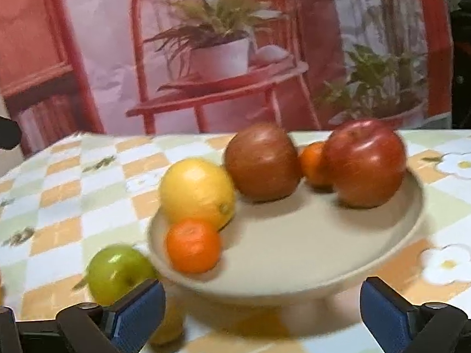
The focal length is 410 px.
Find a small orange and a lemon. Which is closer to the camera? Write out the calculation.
Small orange: pixel (194, 246), depth ≈ 25.3 cm
Lemon: pixel (197, 187), depth ≈ 28.0 cm
Comparison: 25.3 < 28.0
Closer: small orange
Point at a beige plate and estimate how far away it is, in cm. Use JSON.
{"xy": [301, 246], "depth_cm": 27.2}
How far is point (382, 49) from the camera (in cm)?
107.1
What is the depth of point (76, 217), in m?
0.384
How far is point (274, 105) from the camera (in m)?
1.028
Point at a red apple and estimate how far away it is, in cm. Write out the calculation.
Location: (364, 155)
Edges: (353, 121), (381, 204)
Size in the image = √((381 - 353)² + (204 - 121)²) = 88 px
Actual size ≈ 6.2 cm
Distance = focal length · actual size / size in the image = 410 · 6.2 / 88 = 28.9 cm
